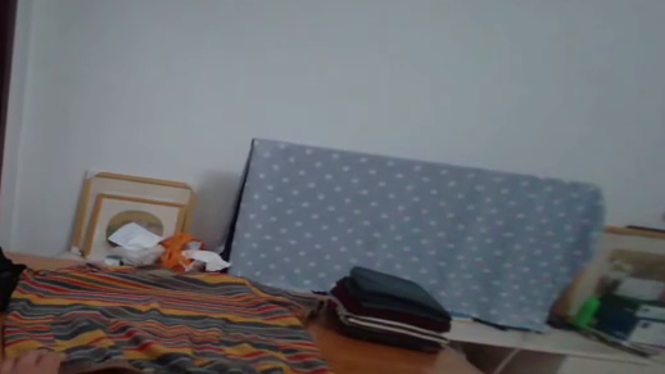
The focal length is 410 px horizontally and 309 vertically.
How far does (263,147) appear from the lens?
148.9 cm

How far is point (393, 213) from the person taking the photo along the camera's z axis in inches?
68.12

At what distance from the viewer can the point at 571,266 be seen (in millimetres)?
2062

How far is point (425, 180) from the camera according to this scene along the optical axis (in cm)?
175.5

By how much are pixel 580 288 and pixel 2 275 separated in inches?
94.25

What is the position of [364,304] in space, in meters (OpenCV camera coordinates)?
(0.058, 0.292, 0.814)

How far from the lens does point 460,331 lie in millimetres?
1849

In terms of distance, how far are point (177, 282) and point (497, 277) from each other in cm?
143.6

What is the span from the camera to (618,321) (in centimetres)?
225.9

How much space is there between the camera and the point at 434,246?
183.5 centimetres

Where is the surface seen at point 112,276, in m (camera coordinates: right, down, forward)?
(-0.456, 0.254, 0.778)

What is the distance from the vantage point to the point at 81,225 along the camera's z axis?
1.575m

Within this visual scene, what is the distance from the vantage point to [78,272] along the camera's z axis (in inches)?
29.59

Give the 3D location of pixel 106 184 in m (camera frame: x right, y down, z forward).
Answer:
(-0.931, -0.037, 1.586)
